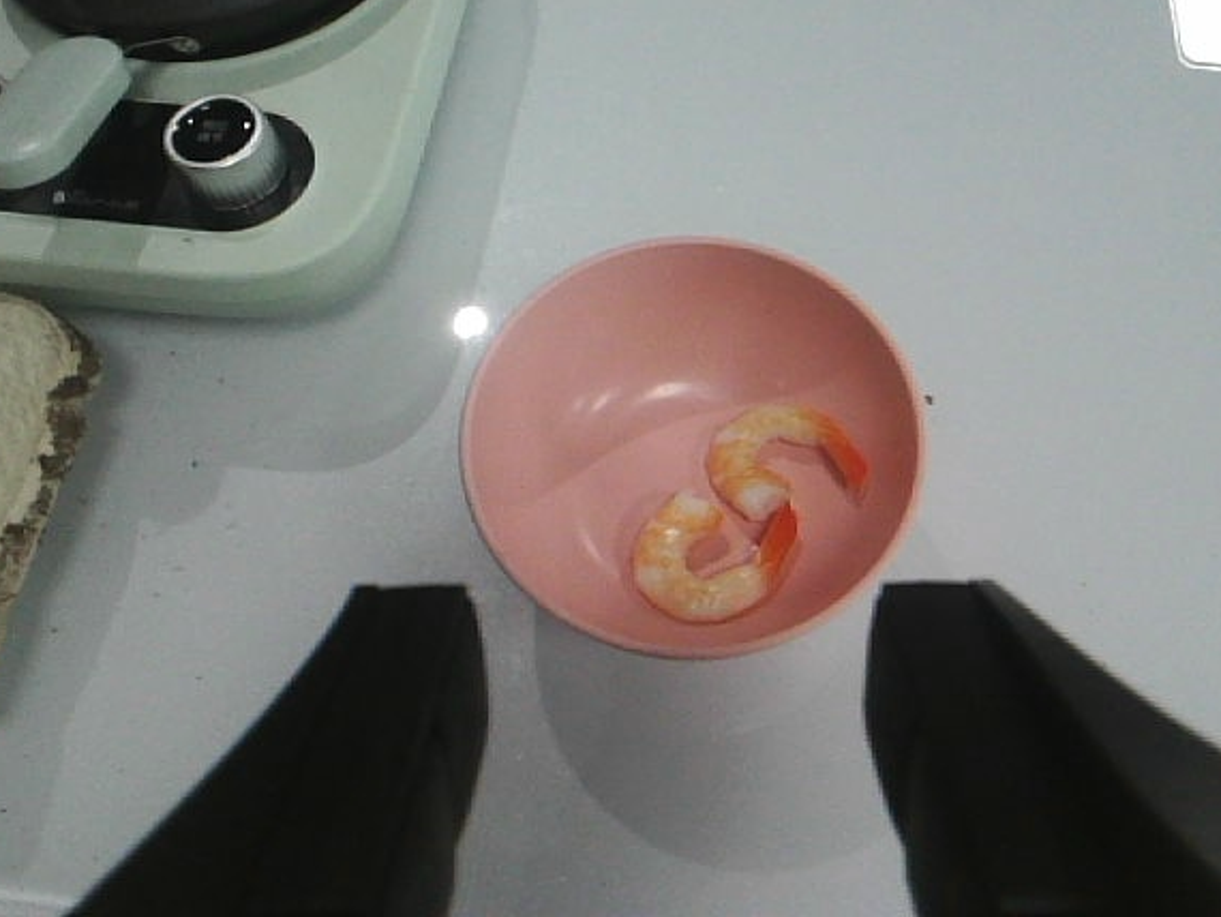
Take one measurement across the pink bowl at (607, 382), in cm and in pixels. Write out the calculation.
Actual size ≈ 13.2 cm
Edge pixels: (461, 447), (922, 447)
Size in pixels = 922 - 461 = 461 px
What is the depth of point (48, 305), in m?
0.379
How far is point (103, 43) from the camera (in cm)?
34.1
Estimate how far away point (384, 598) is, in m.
0.107
